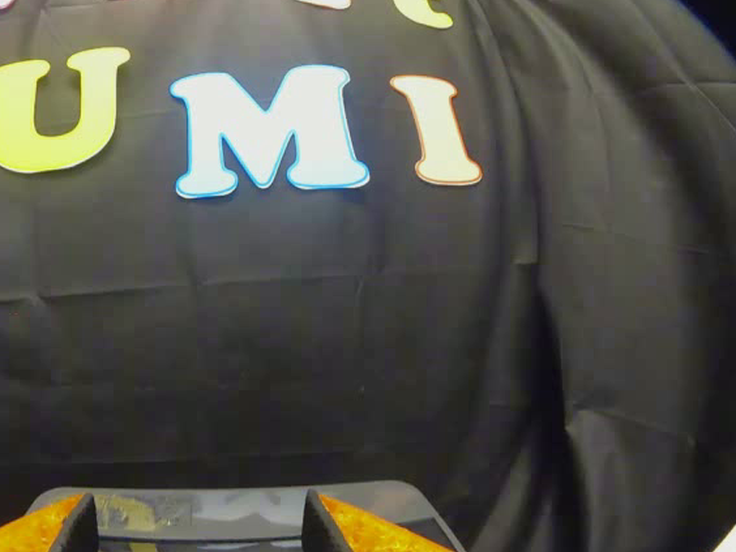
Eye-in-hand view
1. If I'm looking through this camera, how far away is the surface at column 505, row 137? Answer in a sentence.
The distance between the lens and the surface at column 505, row 137 is 36.3 in.
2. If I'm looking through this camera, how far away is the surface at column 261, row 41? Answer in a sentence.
The distance between the lens and the surface at column 261, row 41 is 29.2 in.
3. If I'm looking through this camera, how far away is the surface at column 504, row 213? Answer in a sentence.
The distance between the lens and the surface at column 504, row 213 is 35.8 in.
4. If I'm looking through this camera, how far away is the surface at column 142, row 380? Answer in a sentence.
The distance between the lens and the surface at column 142, row 380 is 26.1 in.
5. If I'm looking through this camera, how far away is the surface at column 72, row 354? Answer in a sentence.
The distance between the lens and the surface at column 72, row 354 is 24.2 in.
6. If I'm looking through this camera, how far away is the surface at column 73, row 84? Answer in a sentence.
The distance between the lens and the surface at column 73, row 84 is 24.4 in.
